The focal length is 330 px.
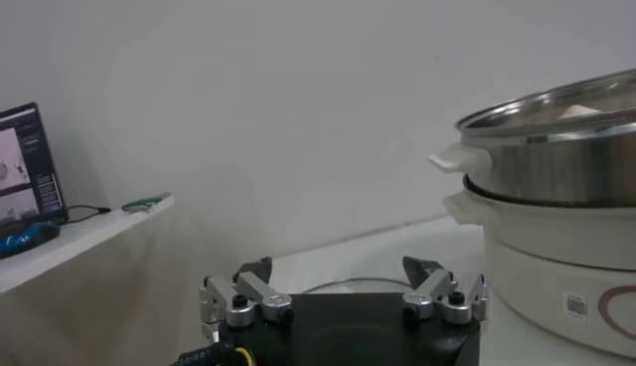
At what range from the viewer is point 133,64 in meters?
0.693

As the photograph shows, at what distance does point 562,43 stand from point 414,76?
10.94 inches

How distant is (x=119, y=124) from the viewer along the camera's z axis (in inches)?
28.47

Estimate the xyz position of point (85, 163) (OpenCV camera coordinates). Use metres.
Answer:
(-0.545, -0.052, 0.749)

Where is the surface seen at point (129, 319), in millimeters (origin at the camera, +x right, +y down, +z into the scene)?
(-491, 342, 830)

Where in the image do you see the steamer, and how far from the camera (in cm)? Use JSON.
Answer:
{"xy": [561, 169], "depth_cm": 25.8}

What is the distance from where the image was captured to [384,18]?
63.0cm

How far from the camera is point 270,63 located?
66.7 centimetres

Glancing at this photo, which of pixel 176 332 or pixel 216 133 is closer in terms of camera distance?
pixel 216 133

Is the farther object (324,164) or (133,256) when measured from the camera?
(133,256)

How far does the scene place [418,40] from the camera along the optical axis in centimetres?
63.3

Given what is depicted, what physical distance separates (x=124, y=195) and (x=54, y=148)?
194 millimetres

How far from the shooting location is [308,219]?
2.399 feet

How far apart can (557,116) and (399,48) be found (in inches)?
12.36

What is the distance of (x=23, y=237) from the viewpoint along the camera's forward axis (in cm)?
44.8

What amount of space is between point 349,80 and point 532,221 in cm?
46.1

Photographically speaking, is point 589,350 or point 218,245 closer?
point 589,350

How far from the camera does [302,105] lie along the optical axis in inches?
26.76
